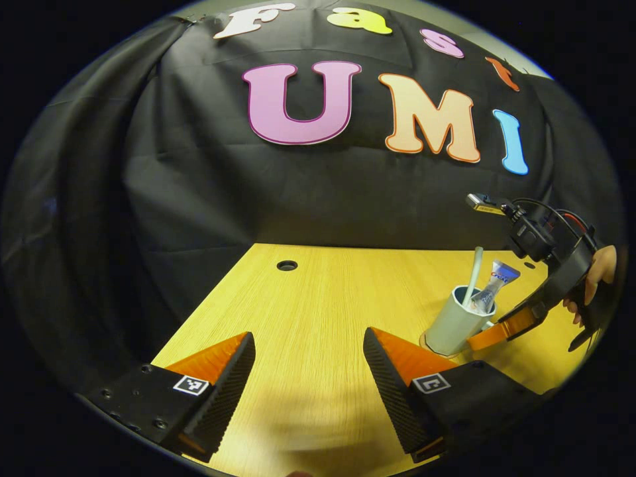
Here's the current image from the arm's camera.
Looking at this photo, would you say point (x=137, y=191) is nearer to the camera than the cup at (x=456, y=324)? True or false?

false

Camera-to-point (x=277, y=139) range? No need to be exact.

approx. 49cm

Which of point (x=395, y=106) and point (x=179, y=261) is at the greater distance from the camera?

point (x=179, y=261)

I want to know how far point (x=442, y=169) is from the camera. No need to be exact.

approx. 53cm

I'd like to know which is nearer the camera: point (x=367, y=307) or point (x=306, y=365).

point (x=306, y=365)

